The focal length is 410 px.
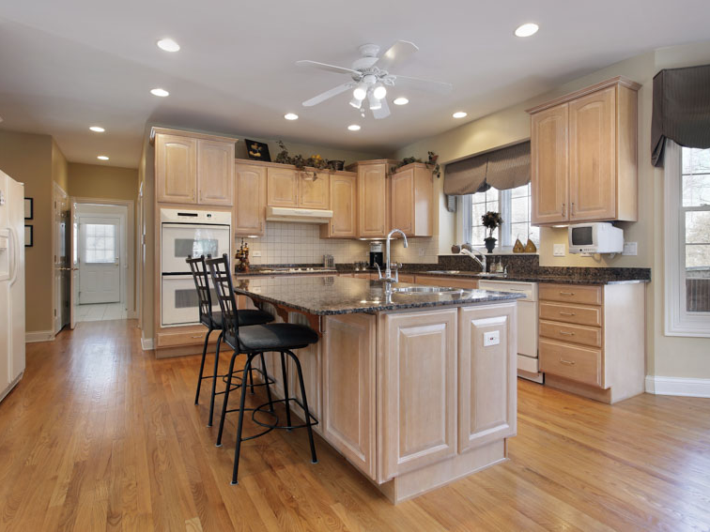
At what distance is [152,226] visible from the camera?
470cm

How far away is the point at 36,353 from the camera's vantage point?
458 cm

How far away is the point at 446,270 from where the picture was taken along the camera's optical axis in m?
5.16

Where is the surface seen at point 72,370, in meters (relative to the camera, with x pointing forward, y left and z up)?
(3.90, 2.67, -0.99)

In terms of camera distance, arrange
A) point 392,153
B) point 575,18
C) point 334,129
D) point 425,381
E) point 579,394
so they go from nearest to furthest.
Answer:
point 425,381, point 575,18, point 579,394, point 334,129, point 392,153

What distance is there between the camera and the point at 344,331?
1.93 m

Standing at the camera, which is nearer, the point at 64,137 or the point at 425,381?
the point at 425,381

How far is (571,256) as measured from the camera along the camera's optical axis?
3.72m

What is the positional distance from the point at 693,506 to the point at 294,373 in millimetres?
2094

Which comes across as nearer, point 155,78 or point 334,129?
point 155,78

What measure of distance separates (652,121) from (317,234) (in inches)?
158

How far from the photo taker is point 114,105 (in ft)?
13.9

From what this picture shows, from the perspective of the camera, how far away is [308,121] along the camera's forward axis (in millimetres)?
4804

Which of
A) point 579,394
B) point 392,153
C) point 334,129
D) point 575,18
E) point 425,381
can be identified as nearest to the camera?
point 425,381

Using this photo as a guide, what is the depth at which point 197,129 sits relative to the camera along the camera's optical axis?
5.05 m

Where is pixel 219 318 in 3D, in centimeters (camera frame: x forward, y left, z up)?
(281, 93, -36)

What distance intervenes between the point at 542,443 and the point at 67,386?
3.60 metres

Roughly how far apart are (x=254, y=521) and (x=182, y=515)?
1.01 ft

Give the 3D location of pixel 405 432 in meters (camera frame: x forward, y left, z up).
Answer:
(1.76, -0.22, -0.72)

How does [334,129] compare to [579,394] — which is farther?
[334,129]

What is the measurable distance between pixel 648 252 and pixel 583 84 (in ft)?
5.12

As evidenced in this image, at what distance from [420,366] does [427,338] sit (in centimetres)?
13

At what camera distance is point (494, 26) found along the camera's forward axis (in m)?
2.77
